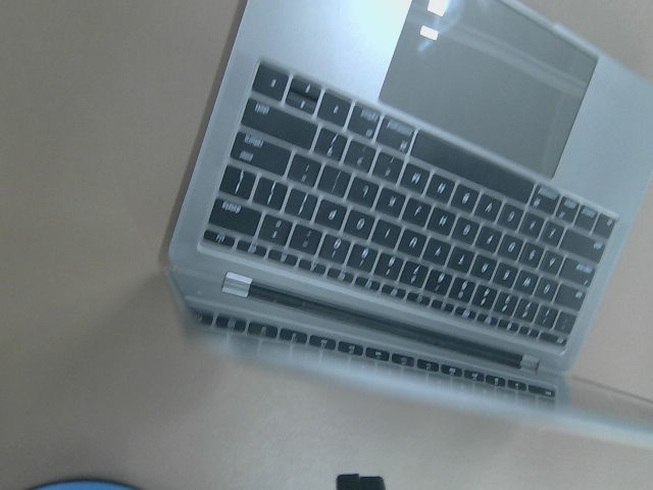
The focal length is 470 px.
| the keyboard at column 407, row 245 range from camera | 31.0 cm |
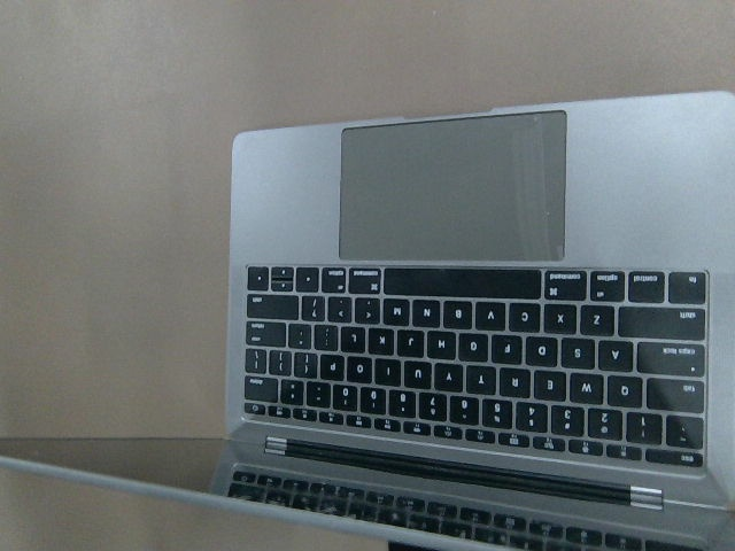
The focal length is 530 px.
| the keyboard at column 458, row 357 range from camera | 31.8 cm |
